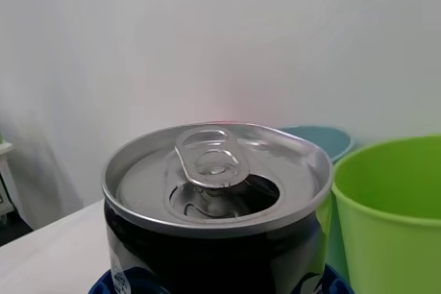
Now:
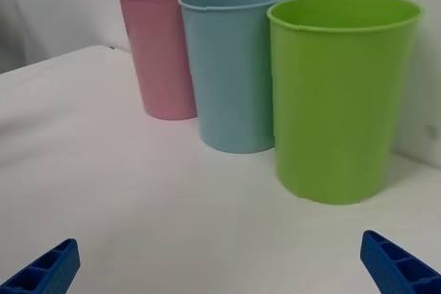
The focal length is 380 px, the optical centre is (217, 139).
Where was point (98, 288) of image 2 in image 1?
out of view
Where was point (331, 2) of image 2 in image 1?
[406, 150]
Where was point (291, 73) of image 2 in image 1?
[382, 275]
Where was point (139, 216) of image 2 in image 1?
out of view
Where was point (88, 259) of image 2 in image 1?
out of view
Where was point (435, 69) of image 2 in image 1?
out of view
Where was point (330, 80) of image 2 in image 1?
out of view
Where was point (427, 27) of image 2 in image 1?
out of view
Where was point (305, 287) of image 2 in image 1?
out of view
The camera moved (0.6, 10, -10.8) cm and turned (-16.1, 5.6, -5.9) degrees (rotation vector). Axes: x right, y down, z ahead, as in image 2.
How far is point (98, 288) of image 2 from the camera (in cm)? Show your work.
Same point in image 1: out of view, so can't triangulate
Depth by eye: about 39.1 cm
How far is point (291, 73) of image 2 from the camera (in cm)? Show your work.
Same point in image 1: (382, 275)
Lens distortion: small
Corrected for the turn = (382, 275) rotated by (16.1, -5.6, 5.9) degrees = (323, 173)
Parallax in y = 173 - 73 = 100 px
Pixels from centre = 173 - 139 = 34 px
Depth = (focal length * move down - pixels from centre * move ahead) / parallax = (380 * 10 - 34 * (-10.8)) / 100 = (3800 - (-367.2)) / 100 = 4167.2 / 100 = 41.7 cm
